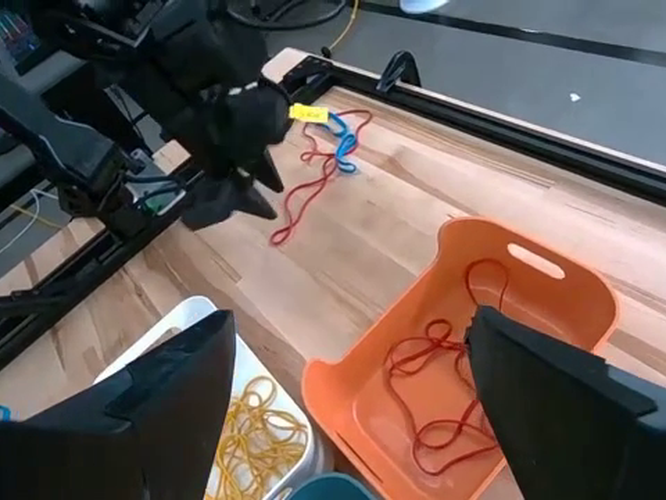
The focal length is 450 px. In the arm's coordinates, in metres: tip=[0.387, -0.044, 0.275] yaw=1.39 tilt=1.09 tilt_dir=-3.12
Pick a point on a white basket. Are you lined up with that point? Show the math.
White basket: pixel (315, 449)
Where the gripper would land if it went straight down: below the image
Offset right in the image ~ -0.099 m
Offset up in the image ~ 0.040 m
Image right, in the arm's axes = (cos(yaw), sin(yaw)) = (cos(1.39), sin(1.39)) = (0.180, 0.984)
Image up, in the arm's axes = (-sin(yaw), cos(yaw)) = (-0.984, 0.180)
Move = offset right * image right + offset up * image up = -0.099 * (0.180, 0.984) + 0.040 * (-0.984, 0.180) = (-0.057, -0.090) m
Goal = tip + move = (0.387, -0.044) + (-0.057, -0.090) = (0.330, -0.134) m
Distance to move = sqrt((-0.057)**2 + (-0.090)**2) = 0.107 m
Lined up (within 0.02 m)? 0.107 >= 0.02, so no
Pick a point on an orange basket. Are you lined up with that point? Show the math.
Orange basket: pixel (557, 297)
Where the gripper would land if it went straight down: below the image
Offset right in the image ~ 0.092 m
Offset up in the image ~ 0.141 m
Image right, in the arm's axes = (cos(yaw), sin(yaw)) = (cos(1.39), sin(1.39)) = (0.180, 0.984)
Image up, in the arm's axes = (-sin(yaw), cos(yaw)) = (-0.984, 0.180)
Move = offset right * image right + offset up * image up = 0.092 * (0.180, 0.984) + 0.141 * (-0.984, 0.180) = (-0.122, 0.116) m
Goal = tip + move = (0.387, -0.044) + (-0.122, 0.116) = (0.265, 0.072) m
Distance to move = sqrt((-0.122)**2 + 0.116**2) = 0.168 m
Lined up (within 0.02 m)? 0.168 >= 0.02, so no
